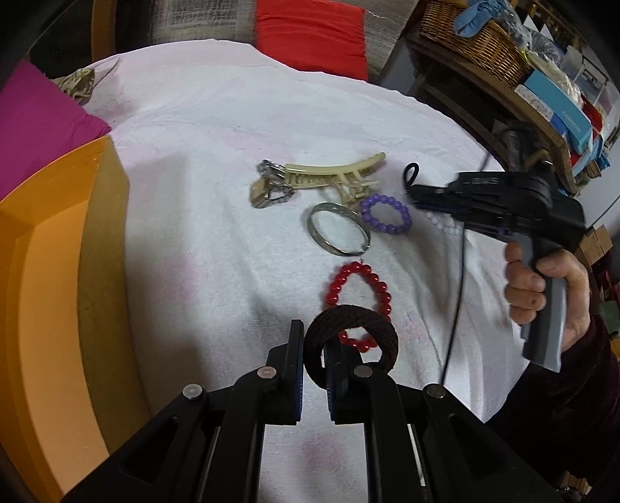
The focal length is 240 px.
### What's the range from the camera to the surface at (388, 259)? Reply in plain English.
The estimated depth of the surface at (388, 259) from the camera is 205 mm.

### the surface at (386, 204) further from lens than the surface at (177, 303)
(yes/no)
yes

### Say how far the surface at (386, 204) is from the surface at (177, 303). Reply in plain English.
Measured in 3D, the distance from the surface at (386, 204) to the surface at (177, 303) is 220 mm.

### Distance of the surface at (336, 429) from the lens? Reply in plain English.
The camera depth at the surface at (336, 429) is 128 mm.

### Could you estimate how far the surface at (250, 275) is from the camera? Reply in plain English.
The camera is separated from the surface at (250, 275) by 164 mm.

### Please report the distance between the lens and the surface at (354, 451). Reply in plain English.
Looking through the camera, the surface at (354, 451) is about 122 mm away.

